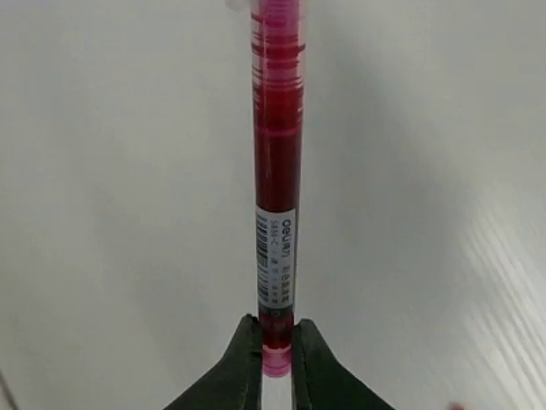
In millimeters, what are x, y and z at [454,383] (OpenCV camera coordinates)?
(100, 98, 282)

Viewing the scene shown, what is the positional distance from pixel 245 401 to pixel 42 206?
31.3cm

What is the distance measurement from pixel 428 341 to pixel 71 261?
23.3 centimetres

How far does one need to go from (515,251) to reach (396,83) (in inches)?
4.38

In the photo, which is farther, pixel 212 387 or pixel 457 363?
pixel 457 363

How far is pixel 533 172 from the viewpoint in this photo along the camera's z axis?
10.86 inches

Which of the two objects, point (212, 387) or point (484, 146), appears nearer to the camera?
point (212, 387)

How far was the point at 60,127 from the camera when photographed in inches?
14.17

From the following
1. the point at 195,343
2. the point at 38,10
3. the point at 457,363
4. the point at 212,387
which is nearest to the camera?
the point at 212,387

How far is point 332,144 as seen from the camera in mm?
307

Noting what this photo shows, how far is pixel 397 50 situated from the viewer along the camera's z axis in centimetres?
29.9

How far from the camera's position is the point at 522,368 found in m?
0.273

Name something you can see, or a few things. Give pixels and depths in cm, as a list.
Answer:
- red pen [278, 180]: 10.8 cm

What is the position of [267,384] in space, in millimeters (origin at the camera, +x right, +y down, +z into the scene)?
(-3, 109, 313)

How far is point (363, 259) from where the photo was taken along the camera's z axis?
30.0 cm

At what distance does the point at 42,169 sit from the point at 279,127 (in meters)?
0.304

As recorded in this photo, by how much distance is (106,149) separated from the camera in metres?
0.349

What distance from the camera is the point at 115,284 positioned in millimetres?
345
